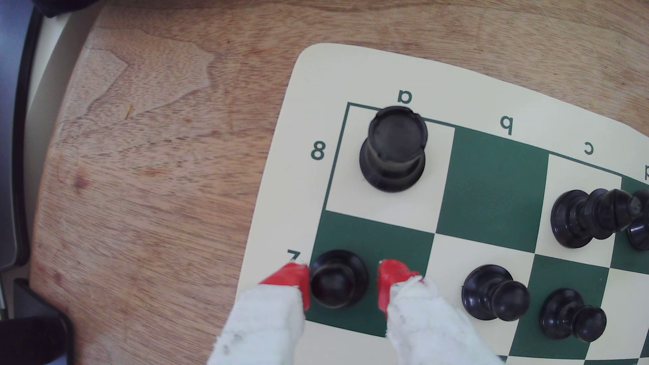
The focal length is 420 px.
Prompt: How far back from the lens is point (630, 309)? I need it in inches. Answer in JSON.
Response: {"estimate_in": 4.8}

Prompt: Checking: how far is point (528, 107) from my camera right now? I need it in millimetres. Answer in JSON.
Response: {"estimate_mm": 136}

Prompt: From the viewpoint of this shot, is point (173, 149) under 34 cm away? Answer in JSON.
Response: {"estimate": true}

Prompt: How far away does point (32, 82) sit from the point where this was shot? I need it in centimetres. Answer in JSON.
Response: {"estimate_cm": 16.8}

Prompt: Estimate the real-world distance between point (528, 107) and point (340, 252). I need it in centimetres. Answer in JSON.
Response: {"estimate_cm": 8.5}

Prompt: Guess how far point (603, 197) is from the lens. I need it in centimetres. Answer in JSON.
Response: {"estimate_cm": 10.0}

